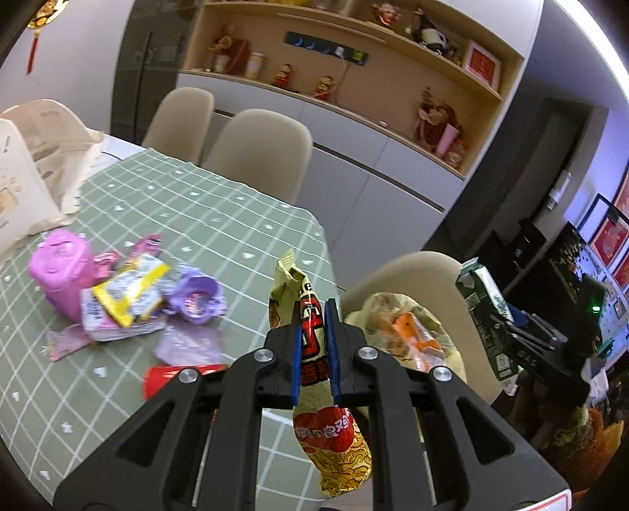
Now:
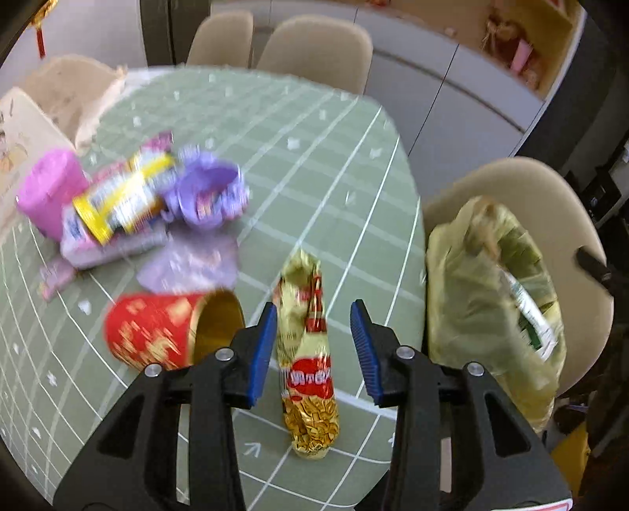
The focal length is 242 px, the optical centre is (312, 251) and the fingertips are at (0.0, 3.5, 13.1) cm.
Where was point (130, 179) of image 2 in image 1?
[141, 281]
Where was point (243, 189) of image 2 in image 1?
[223, 297]
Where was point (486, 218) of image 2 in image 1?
[384, 306]
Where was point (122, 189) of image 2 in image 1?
[136, 288]
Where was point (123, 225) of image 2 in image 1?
[140, 315]
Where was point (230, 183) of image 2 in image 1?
[214, 293]
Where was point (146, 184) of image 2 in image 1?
[154, 287]
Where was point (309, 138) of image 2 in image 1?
[261, 248]
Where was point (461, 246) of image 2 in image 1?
[364, 327]
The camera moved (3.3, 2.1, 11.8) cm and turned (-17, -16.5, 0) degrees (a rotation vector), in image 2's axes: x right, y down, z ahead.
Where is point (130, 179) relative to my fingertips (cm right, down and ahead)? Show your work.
Same point in image 1: (141, 281)
Lens distortion: too large to triangulate
Estimated depth ≈ 16.4 cm
Right of the camera ≈ -16.3 cm
Down from the camera ≈ -6.4 cm
From the fingertips = (right, down, depth) - fingertips = (-16.3, -6.4, 16.4) - (0.0, 3.5, 13.1) = (-16.3, -9.9, 3.3) cm
Between the fingers? no
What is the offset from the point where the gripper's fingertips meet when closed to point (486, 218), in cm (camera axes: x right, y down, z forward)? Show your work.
Same point in image 1: (384, 306)
Lens distortion: too large to triangulate
Estimated depth ≈ 18.0 cm
Right of the camera ≈ 16.2 cm
Down from the camera ≈ -3.0 cm
From the fingertips = (right, down, depth) - fingertips = (16.2, -3.0, 18.0) - (0.0, 3.5, 13.1) = (16.2, -6.5, 4.9) cm
Between the fingers? no
